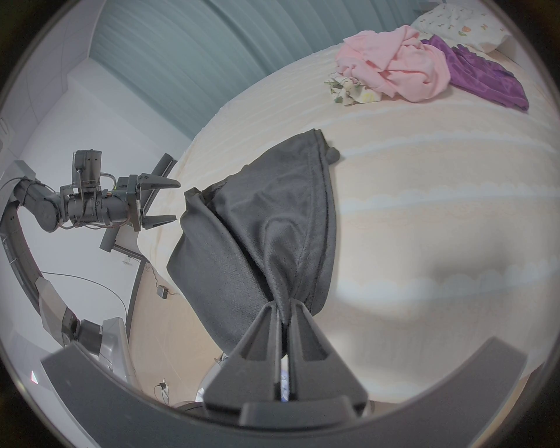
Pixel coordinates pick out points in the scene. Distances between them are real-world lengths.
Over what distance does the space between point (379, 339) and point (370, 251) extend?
0.07 meters

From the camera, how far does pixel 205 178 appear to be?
0.39 metres

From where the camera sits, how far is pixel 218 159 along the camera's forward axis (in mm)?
399

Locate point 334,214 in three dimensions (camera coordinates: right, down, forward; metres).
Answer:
(0.051, -0.009, 0.135)

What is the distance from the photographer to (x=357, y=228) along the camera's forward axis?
12.3cm

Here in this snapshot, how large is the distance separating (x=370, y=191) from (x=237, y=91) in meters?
1.95

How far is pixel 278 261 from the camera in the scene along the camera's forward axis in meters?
0.13

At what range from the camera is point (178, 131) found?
1925 mm

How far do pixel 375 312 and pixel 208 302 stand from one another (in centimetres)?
17.8

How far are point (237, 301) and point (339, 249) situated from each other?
0.11 m

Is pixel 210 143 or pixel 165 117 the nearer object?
pixel 210 143

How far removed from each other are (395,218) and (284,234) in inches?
3.89

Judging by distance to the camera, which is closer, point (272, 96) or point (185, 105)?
point (272, 96)

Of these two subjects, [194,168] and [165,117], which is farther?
[165,117]

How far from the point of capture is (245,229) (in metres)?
0.17

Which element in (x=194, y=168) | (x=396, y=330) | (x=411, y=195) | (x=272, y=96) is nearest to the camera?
(x=396, y=330)

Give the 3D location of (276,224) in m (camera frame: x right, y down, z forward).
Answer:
(-0.003, 0.000, 0.152)

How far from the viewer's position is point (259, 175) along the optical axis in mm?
210

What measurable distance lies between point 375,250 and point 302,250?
6.1cm

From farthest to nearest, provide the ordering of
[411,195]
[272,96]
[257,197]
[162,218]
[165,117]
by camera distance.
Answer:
[165,117] → [272,96] → [162,218] → [257,197] → [411,195]

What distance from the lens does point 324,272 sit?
116 mm

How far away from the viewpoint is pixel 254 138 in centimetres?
32.7

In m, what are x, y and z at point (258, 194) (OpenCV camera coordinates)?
(-0.026, -0.038, 0.188)
